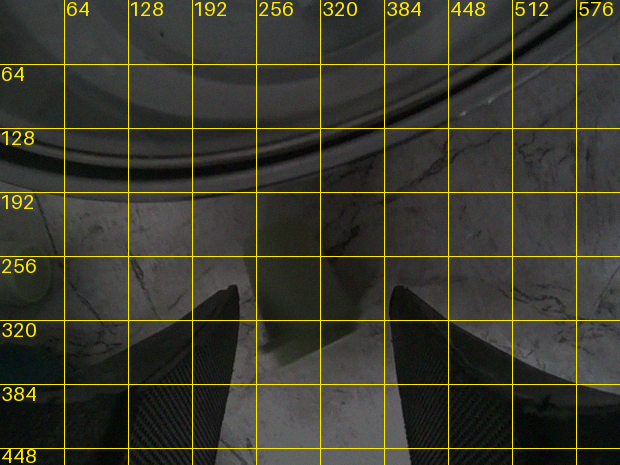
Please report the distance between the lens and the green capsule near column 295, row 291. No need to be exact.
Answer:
Roughly 14 cm from the viewpoint.
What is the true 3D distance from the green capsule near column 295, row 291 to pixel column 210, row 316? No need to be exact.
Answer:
They're about 3 cm apart.
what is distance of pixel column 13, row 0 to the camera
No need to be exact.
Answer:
Roughly 18 cm.
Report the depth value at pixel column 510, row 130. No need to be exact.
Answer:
I'd estimate 15 cm.
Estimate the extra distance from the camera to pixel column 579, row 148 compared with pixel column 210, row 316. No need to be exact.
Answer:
Around 3 cm, I think.
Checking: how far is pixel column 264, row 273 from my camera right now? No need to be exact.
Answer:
15 cm, roughly.
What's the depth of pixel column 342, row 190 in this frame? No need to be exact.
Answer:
Its depth is about 17 cm.
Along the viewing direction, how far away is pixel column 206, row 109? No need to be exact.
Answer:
Estimated at 17 cm.
